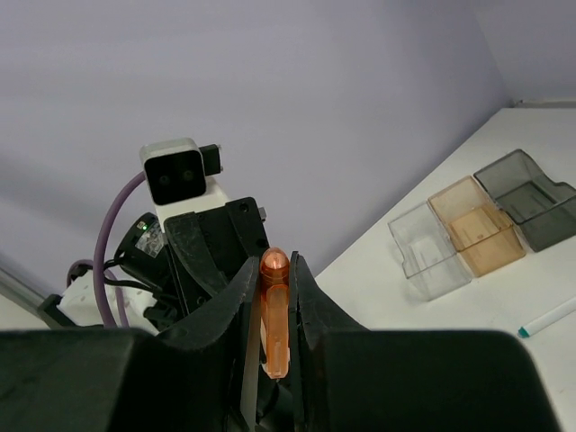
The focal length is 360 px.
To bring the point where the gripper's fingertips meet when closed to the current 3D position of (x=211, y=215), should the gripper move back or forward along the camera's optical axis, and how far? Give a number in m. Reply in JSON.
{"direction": "forward", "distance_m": 0.105}

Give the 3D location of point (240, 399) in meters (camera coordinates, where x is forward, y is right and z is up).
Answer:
(0.078, -0.011, -0.040)

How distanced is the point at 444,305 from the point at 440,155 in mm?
416

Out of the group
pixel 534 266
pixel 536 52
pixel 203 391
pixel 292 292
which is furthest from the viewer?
pixel 536 52

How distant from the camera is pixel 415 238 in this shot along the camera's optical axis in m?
0.659

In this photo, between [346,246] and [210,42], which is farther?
[346,246]

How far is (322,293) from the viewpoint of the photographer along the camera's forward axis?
10.3 centimetres

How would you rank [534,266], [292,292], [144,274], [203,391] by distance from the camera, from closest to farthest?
[203,391] < [292,292] < [144,274] < [534,266]

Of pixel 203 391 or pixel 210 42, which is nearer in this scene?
pixel 203 391

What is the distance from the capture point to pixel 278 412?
0.504 meters

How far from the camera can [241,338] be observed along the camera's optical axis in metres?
0.082

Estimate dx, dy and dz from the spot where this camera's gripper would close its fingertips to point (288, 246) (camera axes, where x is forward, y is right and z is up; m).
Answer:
(0.637, 0.002, -0.041)

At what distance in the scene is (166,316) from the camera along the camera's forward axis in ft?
1.212

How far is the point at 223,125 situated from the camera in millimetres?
676

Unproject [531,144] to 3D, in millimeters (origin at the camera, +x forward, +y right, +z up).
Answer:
(650, 446, 137)

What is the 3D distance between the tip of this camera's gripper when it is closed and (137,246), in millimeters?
205

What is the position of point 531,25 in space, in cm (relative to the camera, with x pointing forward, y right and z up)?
(65.4, 44.9, 35.9)

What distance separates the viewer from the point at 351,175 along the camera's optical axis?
77.4 centimetres

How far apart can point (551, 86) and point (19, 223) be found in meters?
1.052

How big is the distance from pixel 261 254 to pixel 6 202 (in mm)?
603

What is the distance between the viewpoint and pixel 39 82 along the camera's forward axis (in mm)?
569

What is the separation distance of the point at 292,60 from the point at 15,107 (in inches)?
18.73

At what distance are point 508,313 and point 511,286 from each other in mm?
42

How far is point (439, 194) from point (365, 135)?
21.8 centimetres

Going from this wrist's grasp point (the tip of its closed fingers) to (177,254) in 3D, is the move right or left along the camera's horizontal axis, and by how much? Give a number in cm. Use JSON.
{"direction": "left", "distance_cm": 6.9}

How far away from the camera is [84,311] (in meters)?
0.447

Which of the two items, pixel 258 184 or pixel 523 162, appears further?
pixel 258 184
